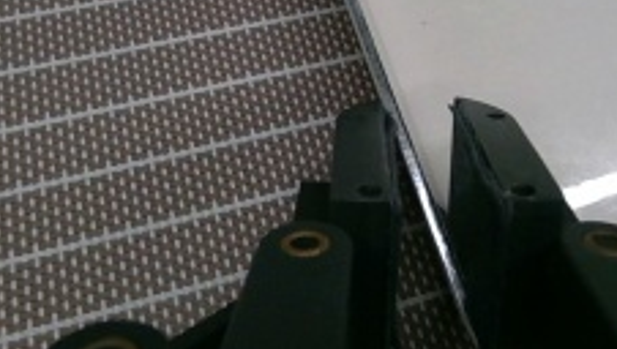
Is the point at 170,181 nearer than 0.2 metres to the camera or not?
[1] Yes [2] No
1
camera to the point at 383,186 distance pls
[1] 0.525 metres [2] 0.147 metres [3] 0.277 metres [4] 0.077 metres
4
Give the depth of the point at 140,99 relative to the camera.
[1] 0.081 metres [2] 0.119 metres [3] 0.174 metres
2
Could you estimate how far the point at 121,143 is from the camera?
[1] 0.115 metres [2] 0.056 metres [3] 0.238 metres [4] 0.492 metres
1
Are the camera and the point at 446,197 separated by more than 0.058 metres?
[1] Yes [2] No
1
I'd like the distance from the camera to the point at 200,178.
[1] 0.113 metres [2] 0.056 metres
1
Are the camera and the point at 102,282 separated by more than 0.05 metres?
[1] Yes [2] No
1
